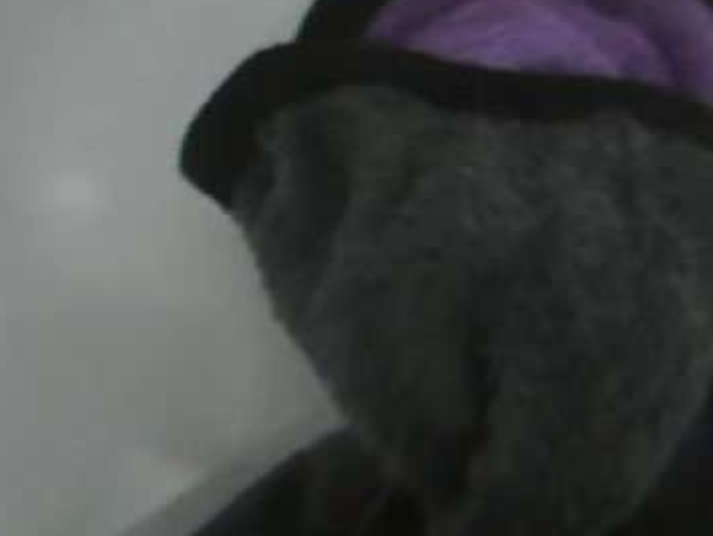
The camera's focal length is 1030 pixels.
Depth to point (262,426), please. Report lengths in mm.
roughly 156 millimetres
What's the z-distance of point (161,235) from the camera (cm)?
roughly 16.0 centimetres
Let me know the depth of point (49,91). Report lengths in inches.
roughly 6.5 inches
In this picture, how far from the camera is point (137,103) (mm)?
roughly 161 millimetres
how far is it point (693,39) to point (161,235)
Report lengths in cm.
roughly 8.3 centimetres
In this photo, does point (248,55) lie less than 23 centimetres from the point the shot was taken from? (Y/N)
Y
